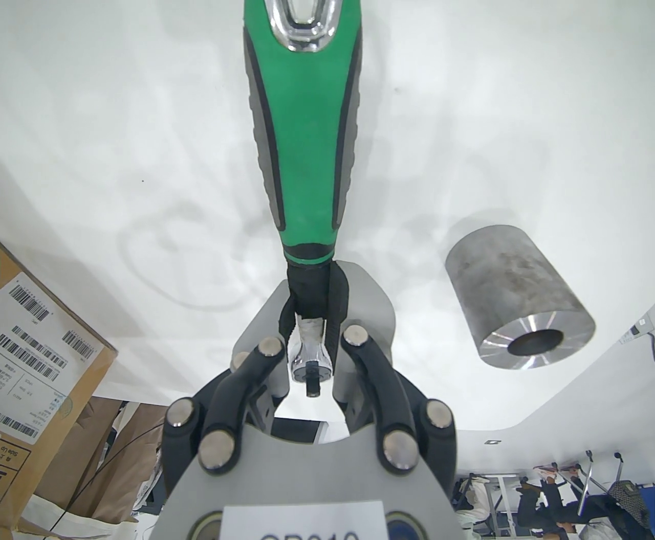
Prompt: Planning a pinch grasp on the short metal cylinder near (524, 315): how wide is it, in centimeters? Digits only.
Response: 3.9

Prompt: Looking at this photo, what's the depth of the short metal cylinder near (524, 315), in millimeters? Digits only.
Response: 79

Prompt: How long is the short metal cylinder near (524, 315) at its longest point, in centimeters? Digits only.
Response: 6.3

